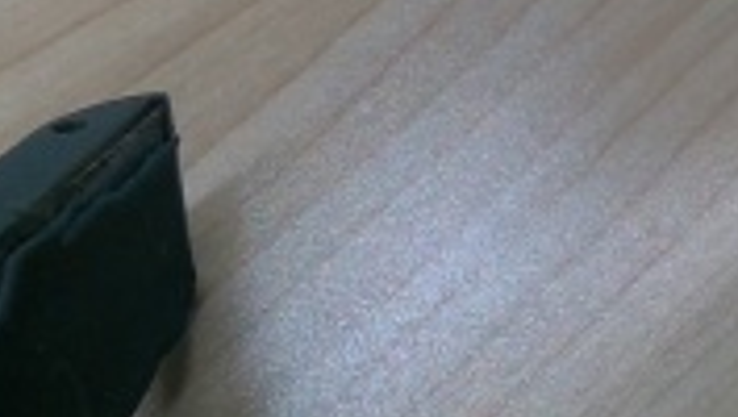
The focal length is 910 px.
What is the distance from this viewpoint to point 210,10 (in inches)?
4.64

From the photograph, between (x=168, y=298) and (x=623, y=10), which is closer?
(x=168, y=298)

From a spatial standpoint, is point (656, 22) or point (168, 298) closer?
point (168, 298)

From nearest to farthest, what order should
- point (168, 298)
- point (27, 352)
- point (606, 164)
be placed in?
1. point (27, 352)
2. point (168, 298)
3. point (606, 164)

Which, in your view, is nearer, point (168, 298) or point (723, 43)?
point (168, 298)

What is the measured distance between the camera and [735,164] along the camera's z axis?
0.102 m

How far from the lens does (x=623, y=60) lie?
0.108 meters

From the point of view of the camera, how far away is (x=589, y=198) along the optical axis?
10.2cm

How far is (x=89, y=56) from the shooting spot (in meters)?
0.118

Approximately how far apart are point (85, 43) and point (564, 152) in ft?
0.201

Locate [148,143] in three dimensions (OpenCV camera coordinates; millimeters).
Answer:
(-17, -5, 74)

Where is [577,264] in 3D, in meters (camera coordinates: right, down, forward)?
(0.024, 0.006, 0.100)

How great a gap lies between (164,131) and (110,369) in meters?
0.019

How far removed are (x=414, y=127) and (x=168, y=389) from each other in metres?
0.040

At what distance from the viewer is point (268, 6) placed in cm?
11.7

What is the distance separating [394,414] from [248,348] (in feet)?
0.057

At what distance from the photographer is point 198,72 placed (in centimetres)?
11.5

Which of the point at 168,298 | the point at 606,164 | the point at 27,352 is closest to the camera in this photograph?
the point at 27,352

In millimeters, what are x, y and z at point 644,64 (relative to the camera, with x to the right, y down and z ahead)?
(34, -18, 108)

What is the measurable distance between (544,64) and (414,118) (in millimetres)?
17

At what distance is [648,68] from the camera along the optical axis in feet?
0.352

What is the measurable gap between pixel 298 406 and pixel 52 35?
5.7 centimetres

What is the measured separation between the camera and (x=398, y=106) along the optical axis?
110 mm
